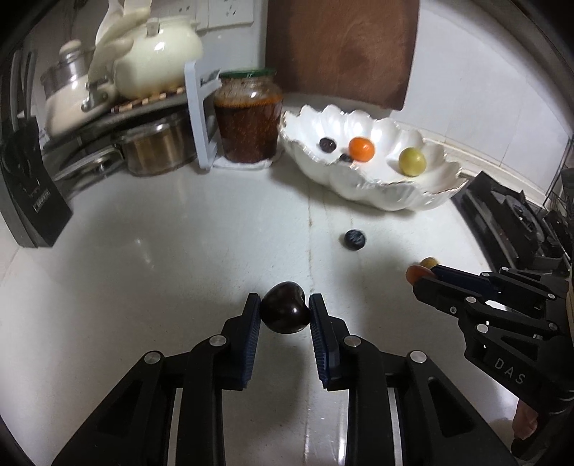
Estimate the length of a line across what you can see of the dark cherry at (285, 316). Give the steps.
Actual span ≈ 2.8 cm
Endpoints: (276, 284), (290, 334)
Span in the image = √((290 - 276)² + (334 - 284)²) = 52 px
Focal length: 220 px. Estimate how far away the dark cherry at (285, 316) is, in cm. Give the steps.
Depth = focal length × actual span / span in the image = 220 × 2.8 / 52 = 11.8 cm
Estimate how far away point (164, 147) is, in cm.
27.8
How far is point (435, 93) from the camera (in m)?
0.30
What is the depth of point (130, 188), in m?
0.29
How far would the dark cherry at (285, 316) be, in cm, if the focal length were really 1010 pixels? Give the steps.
Depth = focal length × actual span / span in the image = 1010 × 2.8 / 52 = 54.4 cm
